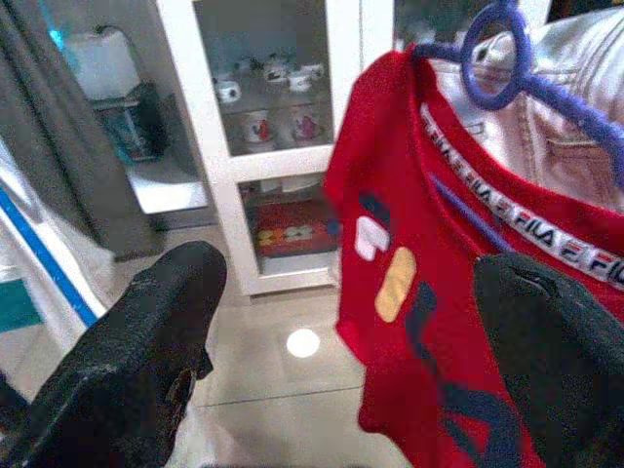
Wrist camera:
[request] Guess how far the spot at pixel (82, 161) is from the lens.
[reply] 1089 mm
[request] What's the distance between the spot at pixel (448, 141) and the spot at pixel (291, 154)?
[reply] 680 mm
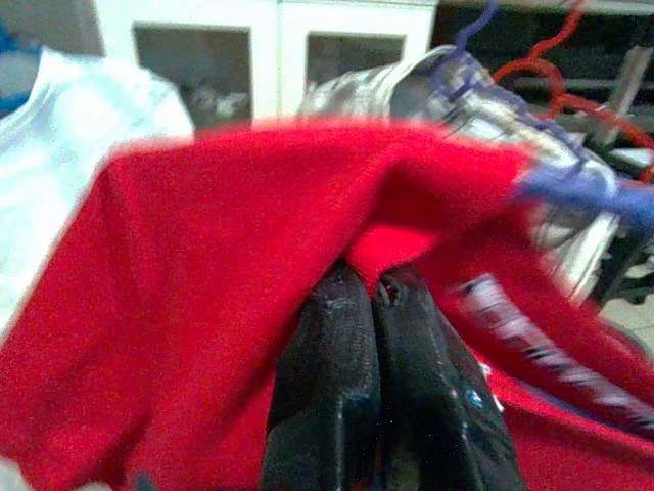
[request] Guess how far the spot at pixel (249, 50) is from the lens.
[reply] 843 mm
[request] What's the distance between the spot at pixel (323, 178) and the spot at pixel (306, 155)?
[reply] 5 mm
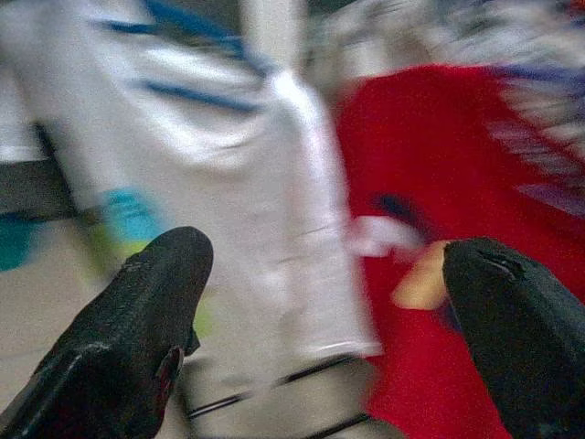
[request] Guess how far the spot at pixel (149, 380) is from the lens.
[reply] 67 mm
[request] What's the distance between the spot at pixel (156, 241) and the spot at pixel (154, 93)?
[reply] 254 mm
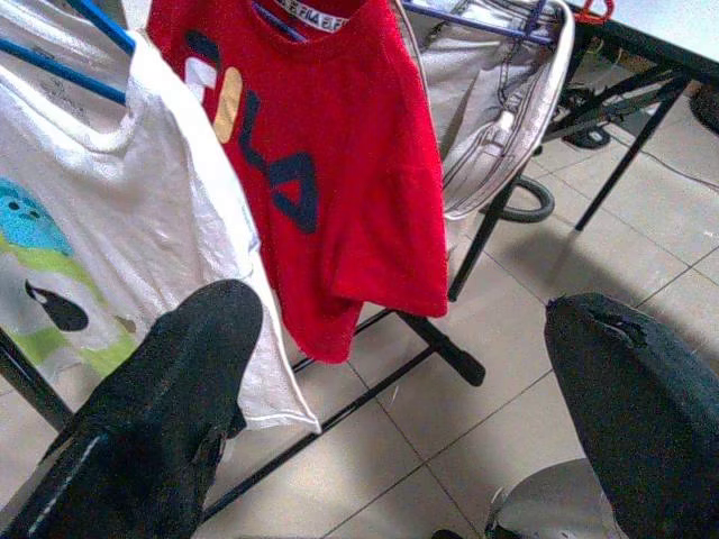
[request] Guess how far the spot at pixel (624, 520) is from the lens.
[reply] 74 mm
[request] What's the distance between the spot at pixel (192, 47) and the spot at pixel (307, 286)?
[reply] 254 mm
